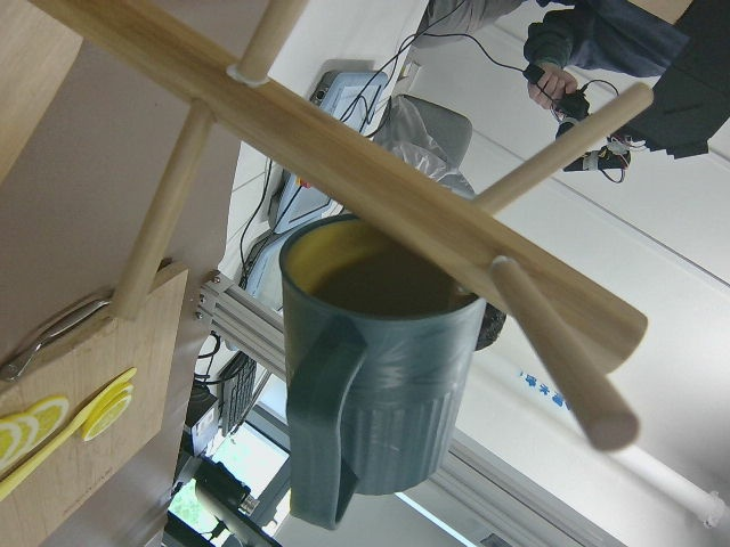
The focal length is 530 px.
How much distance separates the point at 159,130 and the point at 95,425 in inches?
11.87

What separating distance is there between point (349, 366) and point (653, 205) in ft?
8.21

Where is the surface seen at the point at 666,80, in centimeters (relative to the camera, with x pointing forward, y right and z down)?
(83.0, 47.3, -30.9)

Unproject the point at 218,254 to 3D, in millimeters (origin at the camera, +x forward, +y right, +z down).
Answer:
(586, -162, -24)

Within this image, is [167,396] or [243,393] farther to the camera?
[243,393]

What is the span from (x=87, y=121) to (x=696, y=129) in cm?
87.8

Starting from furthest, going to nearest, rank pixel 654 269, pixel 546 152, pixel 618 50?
pixel 654 269
pixel 618 50
pixel 546 152

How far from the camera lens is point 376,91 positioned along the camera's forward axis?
3.201 feet

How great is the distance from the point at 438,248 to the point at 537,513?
1.516 feet

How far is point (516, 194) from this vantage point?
179 millimetres

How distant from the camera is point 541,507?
535mm

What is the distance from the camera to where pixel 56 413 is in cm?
44.4

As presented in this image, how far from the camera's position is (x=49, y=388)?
1.374ft

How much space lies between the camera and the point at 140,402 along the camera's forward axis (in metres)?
0.61

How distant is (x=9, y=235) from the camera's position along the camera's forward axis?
0.32 meters

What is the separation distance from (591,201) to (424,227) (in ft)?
8.05

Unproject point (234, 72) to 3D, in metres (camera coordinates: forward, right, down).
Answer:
(0.177, -0.044, -0.068)

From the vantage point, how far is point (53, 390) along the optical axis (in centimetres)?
42.6

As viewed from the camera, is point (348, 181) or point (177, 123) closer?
point (348, 181)

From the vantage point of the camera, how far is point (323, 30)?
72.4 cm

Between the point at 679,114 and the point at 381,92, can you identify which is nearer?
the point at 679,114

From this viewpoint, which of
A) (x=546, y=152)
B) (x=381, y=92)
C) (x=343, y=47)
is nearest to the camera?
(x=546, y=152)

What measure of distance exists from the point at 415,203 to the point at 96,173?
26.9 cm
